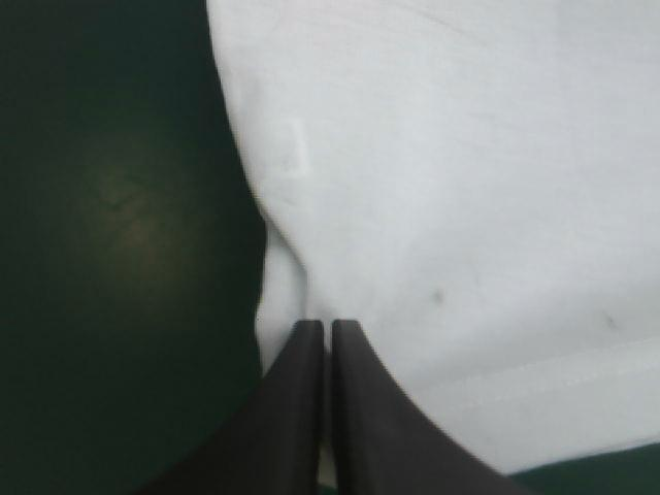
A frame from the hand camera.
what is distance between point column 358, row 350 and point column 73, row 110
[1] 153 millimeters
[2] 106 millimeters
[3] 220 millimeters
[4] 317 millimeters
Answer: [1]
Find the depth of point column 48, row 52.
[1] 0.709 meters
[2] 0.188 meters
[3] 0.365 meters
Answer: [2]
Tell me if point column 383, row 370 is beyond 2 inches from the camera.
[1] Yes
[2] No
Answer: [1]
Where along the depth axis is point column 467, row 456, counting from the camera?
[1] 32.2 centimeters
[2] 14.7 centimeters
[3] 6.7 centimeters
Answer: [3]
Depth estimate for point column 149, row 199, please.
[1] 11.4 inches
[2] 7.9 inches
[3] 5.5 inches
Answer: [2]
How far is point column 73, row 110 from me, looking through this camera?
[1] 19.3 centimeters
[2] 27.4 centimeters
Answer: [1]
